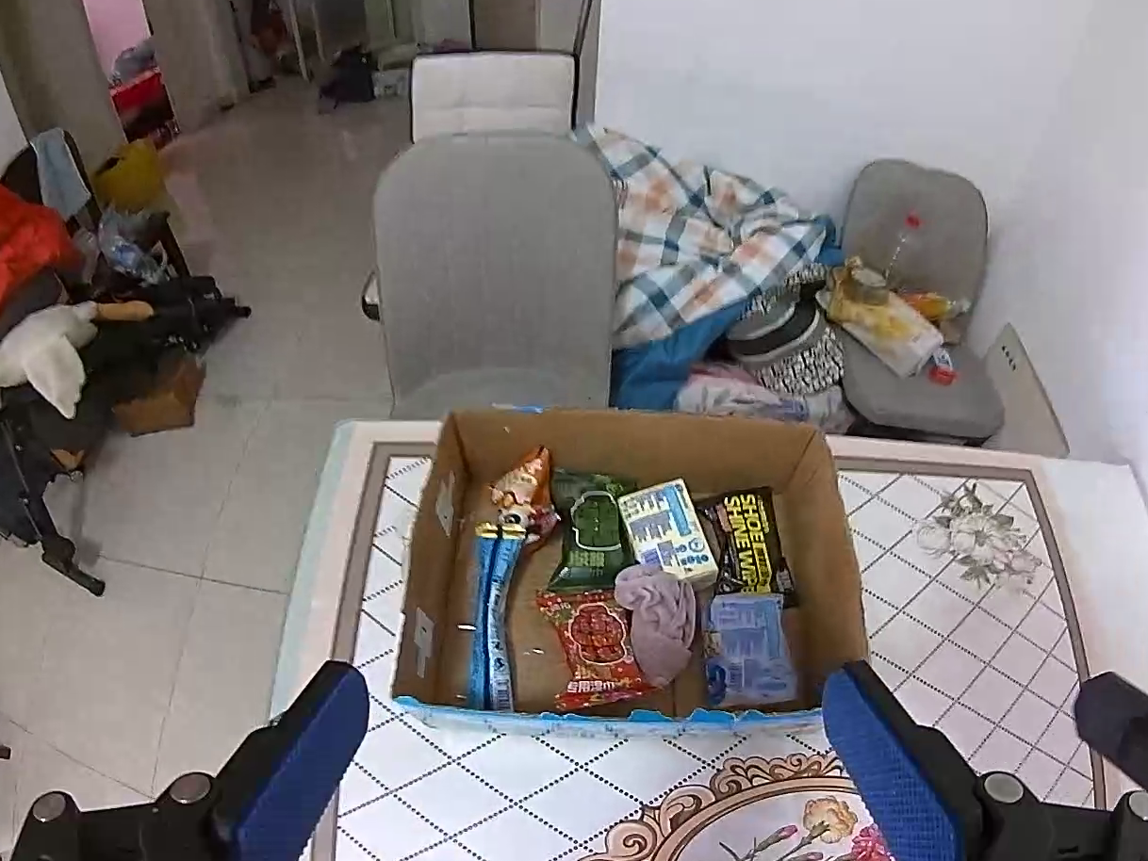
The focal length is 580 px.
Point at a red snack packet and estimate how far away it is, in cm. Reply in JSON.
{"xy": [594, 650], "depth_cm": 43.1}
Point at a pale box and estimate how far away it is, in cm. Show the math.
Pixel: (669, 530)
Edges: (649, 487), (684, 581)
Apparent size = √((684 - 649)² + (581 - 487)²) = 100 px
Actual size ≈ 8.7 cm
Distance = focal length · actual size / apparent size = 580 · 8.7 / 100 = 50.5 cm
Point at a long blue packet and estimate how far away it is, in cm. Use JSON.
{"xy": [492, 612], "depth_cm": 43.9}
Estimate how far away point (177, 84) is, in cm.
247.9
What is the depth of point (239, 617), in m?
1.146
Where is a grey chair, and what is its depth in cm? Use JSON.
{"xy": [495, 271], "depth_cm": 82.4}
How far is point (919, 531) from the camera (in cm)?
54.2
